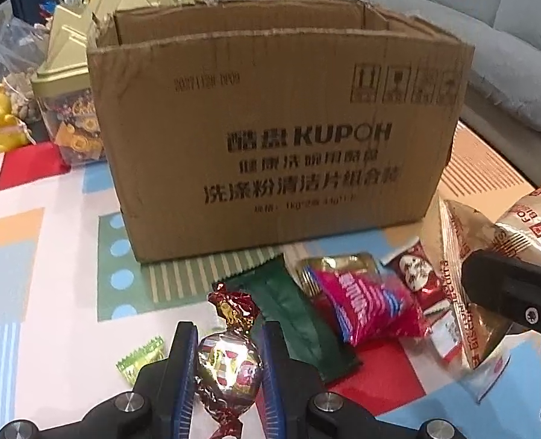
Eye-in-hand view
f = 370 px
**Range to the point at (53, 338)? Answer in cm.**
about 20.4 cm

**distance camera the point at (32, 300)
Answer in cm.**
about 22.4 cm

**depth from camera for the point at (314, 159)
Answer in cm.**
about 22.3 cm

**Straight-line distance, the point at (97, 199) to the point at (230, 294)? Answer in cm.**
about 23.3 cm

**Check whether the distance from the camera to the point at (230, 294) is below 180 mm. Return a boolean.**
true

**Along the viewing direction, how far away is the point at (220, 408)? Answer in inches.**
about 3.9 in

